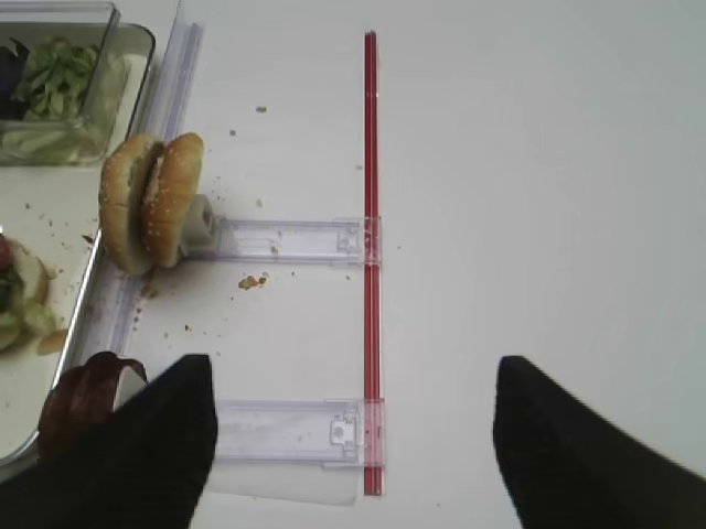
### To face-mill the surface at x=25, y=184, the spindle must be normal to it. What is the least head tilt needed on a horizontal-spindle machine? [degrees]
approx. 89°

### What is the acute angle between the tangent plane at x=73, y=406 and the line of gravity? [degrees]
approx. 79°

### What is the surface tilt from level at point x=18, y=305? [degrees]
approx. 28°

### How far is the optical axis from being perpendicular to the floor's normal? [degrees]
approx. 61°

